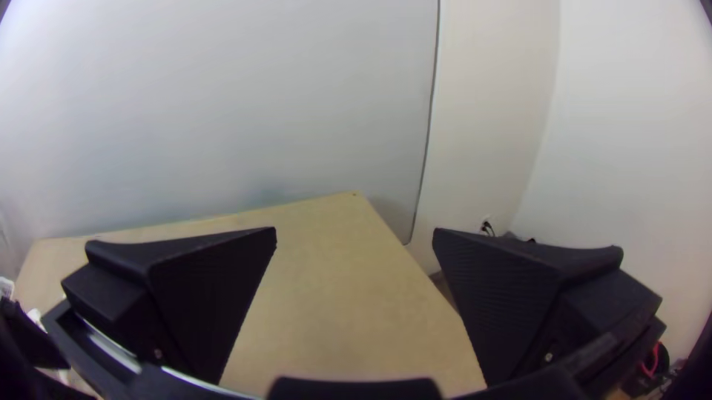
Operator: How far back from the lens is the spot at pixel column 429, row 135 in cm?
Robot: 80.0 cm
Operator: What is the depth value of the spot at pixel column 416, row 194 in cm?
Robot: 90.5 cm
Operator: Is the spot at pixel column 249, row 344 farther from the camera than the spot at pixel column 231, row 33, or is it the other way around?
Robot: The spot at pixel column 231, row 33
